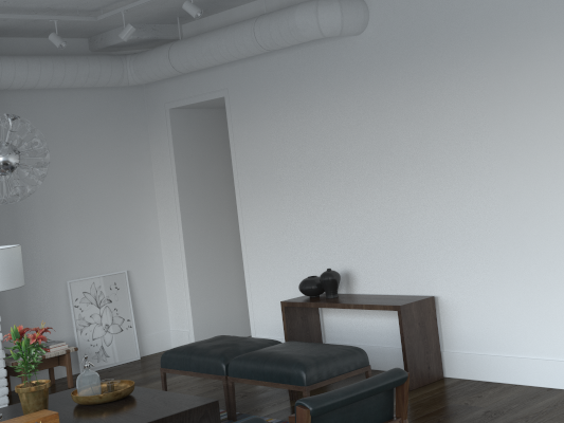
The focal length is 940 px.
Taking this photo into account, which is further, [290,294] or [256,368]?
[290,294]

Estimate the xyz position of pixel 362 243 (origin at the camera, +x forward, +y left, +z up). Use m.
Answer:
(7.64, -0.65, -0.26)

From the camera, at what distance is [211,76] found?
895 cm

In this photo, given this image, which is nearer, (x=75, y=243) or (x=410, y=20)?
(x=410, y=20)

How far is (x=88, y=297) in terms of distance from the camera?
30.6ft

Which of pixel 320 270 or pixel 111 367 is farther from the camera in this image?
pixel 111 367

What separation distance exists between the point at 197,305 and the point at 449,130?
387cm

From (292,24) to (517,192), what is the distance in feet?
7.39

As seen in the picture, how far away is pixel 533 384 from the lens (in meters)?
6.48

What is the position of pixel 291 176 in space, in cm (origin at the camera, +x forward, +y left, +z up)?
(821, -9, 31)

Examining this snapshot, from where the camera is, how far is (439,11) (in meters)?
6.72

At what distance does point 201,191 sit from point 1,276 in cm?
517

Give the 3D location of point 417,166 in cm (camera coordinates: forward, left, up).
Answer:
(707, -103, 34)

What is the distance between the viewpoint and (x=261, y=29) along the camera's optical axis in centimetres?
761

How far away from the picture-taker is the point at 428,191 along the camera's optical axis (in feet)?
23.1

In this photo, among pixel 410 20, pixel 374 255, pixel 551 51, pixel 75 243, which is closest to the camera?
pixel 551 51

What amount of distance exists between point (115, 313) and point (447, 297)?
379 centimetres

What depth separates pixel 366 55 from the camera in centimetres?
734

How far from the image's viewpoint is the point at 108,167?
9.56 m

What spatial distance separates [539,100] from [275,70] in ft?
9.07

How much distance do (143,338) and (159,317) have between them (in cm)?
27

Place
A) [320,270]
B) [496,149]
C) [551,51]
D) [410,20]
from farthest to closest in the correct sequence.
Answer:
1. [320,270]
2. [410,20]
3. [496,149]
4. [551,51]

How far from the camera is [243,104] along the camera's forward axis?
8609 millimetres
